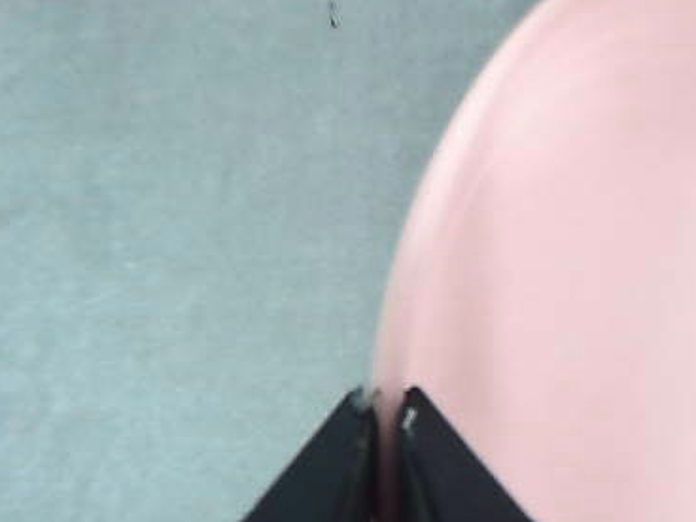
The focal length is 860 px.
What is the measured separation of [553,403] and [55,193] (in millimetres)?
398

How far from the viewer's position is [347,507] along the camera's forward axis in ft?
0.304

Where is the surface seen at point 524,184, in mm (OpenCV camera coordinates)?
(33, -14, 158)

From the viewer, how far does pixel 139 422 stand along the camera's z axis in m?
0.455

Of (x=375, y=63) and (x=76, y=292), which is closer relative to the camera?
(x=375, y=63)

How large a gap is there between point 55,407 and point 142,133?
0.154 meters

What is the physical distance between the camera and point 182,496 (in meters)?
0.443

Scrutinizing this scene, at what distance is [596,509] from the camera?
14.9 centimetres

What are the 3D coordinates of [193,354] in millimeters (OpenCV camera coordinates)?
(-79, 48, 451)

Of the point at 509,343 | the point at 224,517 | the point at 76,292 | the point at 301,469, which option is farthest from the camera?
the point at 76,292

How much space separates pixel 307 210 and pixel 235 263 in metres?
0.047

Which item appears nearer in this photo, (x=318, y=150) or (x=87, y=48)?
(x=318, y=150)

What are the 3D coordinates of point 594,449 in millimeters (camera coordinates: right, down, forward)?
(43, 33, 151)

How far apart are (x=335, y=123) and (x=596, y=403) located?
311 mm

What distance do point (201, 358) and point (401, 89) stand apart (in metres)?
0.173

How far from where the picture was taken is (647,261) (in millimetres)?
166

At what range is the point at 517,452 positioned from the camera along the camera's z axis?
14.6 cm

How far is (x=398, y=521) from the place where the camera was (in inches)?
4.58

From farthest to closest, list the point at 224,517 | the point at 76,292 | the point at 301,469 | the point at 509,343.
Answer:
the point at 76,292 → the point at 224,517 → the point at 509,343 → the point at 301,469

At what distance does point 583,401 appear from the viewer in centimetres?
15.2

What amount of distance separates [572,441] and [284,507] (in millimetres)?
74

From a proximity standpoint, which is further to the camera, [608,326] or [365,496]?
[608,326]

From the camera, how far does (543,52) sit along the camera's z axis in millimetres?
169
